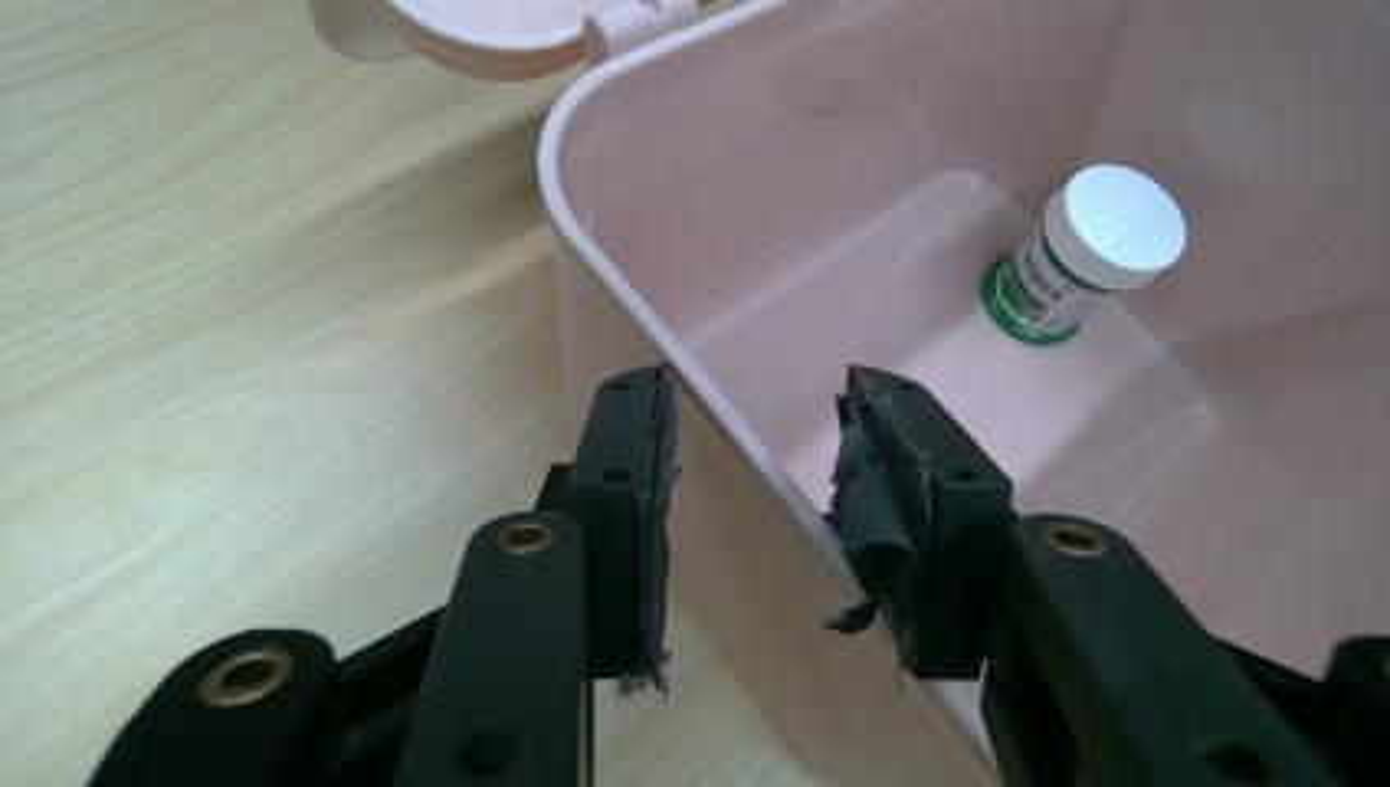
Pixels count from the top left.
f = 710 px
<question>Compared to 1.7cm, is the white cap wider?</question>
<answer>yes</answer>
